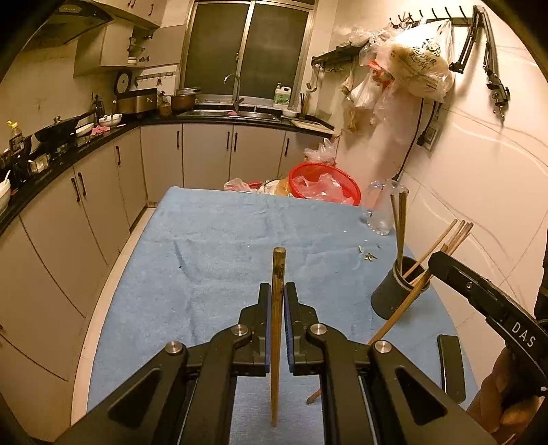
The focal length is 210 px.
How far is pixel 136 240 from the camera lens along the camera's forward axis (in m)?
1.314

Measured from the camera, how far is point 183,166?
1426 millimetres

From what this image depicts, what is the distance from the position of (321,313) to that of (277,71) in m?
2.041

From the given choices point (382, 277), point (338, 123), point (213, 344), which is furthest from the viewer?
point (338, 123)

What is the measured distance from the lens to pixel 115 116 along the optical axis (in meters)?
0.944

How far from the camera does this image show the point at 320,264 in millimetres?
423

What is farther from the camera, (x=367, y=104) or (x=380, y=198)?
(x=367, y=104)

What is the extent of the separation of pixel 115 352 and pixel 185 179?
1507 millimetres

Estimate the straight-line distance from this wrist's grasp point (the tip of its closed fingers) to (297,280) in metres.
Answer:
0.256

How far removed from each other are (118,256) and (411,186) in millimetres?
1689

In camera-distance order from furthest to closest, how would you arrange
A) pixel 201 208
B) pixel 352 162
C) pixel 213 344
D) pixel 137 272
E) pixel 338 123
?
pixel 338 123
pixel 352 162
pixel 201 208
pixel 137 272
pixel 213 344

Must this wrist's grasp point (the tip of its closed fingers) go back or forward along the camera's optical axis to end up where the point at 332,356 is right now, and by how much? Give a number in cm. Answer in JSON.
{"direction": "back", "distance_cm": 6.8}

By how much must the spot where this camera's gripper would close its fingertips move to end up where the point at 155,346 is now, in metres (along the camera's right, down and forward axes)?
(-0.165, 0.122, 0.100)

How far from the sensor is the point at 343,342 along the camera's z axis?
0.226ft

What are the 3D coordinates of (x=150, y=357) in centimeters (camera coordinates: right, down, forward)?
(-16.9, 16.9, 21.5)

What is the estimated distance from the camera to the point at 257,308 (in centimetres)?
9.6

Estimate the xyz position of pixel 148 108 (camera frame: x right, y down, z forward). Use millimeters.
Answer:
(-893, -903, 1106)

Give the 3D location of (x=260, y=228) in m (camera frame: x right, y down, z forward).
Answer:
(-0.029, -0.014, 0.478)

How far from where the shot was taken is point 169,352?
6.2cm

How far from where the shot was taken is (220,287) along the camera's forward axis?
33.7 cm

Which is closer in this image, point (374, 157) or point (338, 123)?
point (374, 157)

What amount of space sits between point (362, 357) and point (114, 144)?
4.661 ft

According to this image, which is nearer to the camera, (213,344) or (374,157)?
(213,344)

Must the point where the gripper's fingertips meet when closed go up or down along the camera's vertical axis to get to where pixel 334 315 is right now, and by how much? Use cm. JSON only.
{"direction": "down", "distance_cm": 10.3}

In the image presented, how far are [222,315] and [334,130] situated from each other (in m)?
1.429

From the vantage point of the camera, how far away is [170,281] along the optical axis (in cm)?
32.3

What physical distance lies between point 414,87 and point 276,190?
711 millimetres
